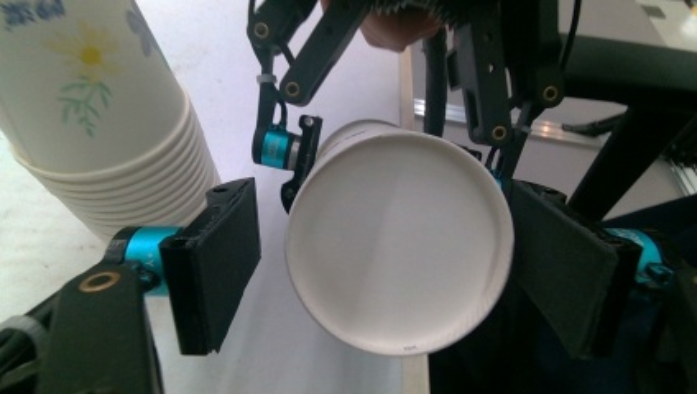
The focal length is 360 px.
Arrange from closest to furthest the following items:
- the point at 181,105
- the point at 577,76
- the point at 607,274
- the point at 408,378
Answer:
the point at 607,274 < the point at 181,105 < the point at 408,378 < the point at 577,76

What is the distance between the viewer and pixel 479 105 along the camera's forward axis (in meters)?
0.135

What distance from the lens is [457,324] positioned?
3.17 inches

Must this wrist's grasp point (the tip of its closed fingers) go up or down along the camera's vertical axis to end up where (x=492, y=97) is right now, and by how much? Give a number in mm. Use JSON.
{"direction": "up", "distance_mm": 44}

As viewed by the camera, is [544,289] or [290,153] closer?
[544,289]

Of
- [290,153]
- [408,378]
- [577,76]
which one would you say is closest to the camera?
[290,153]

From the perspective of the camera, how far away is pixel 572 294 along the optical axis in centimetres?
7.4

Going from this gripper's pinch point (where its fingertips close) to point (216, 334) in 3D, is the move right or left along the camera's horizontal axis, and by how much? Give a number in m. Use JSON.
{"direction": "left", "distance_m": 0.039}

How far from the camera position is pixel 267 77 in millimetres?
134

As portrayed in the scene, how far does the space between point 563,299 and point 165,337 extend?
19.7 cm

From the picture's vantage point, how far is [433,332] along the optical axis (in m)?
0.081

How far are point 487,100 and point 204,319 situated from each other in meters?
0.118

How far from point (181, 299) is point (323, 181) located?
0.124ft

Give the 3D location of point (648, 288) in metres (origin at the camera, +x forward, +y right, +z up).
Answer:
(0.071, 0.060, -0.018)

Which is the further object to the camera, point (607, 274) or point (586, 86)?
point (586, 86)

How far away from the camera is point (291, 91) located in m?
0.131

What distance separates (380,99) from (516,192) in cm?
25.1

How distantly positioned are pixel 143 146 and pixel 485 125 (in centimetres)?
13.6

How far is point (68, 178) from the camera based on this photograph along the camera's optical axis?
0.467 ft

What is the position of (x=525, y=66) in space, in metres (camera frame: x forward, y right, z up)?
(0.133, 0.066, 0.049)

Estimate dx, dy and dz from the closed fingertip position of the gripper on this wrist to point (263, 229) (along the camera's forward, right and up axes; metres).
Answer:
(0.127, -0.067, -0.014)

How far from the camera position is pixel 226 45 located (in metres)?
0.364

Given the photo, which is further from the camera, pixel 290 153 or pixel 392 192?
pixel 290 153

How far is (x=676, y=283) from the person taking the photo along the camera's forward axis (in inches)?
2.63

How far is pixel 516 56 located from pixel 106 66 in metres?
0.148

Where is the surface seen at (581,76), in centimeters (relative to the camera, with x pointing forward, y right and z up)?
(30.0, 19.7, 10.2)

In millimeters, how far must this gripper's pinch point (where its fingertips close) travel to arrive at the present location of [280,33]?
73
